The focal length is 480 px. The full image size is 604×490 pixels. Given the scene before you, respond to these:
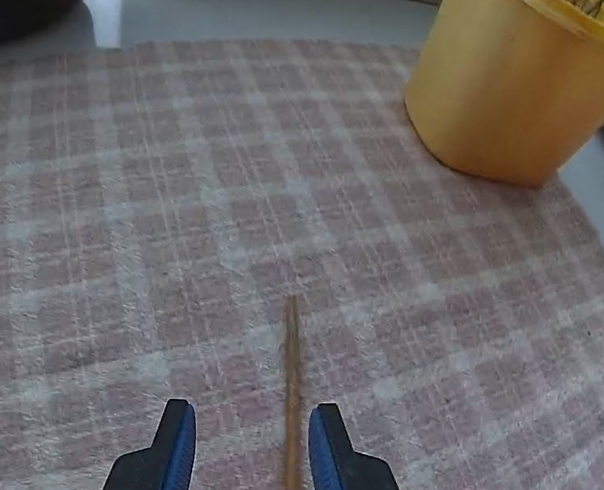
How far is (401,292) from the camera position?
24.0cm

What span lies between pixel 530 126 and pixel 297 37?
19.5 centimetres

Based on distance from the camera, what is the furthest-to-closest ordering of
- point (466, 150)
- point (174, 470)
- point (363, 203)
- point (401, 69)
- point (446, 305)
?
point (401, 69) → point (466, 150) → point (363, 203) → point (446, 305) → point (174, 470)

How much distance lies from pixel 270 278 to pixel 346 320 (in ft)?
0.131

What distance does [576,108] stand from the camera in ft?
0.851

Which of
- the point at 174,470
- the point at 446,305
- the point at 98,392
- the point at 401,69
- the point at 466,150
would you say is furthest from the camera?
the point at 401,69

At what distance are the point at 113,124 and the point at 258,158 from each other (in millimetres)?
84

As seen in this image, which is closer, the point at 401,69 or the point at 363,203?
the point at 363,203

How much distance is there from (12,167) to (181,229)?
0.098 metres

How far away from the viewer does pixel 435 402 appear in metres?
0.209

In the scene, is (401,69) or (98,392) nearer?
(98,392)

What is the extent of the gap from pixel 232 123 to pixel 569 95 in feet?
0.672

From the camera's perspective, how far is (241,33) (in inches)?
13.77

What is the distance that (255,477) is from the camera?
0.166 m

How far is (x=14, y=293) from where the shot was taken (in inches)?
7.03

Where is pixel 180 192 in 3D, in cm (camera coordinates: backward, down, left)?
(-23.6, -2.7, 6.0)

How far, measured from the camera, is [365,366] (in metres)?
0.209

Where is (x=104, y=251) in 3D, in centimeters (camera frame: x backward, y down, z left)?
(-20.4, 0.2, 8.8)

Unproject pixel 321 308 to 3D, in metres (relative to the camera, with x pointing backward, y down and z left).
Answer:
(-0.220, 0.029, -0.009)

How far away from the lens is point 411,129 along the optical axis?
12.96 inches

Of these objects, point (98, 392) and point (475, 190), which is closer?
point (98, 392)

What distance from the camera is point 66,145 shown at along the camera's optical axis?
233 millimetres

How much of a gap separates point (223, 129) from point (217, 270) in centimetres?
9.7
